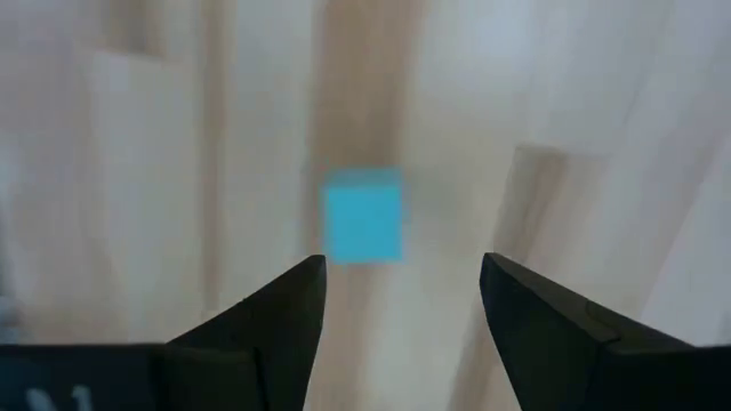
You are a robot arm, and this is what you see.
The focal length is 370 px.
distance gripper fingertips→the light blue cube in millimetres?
37 mm

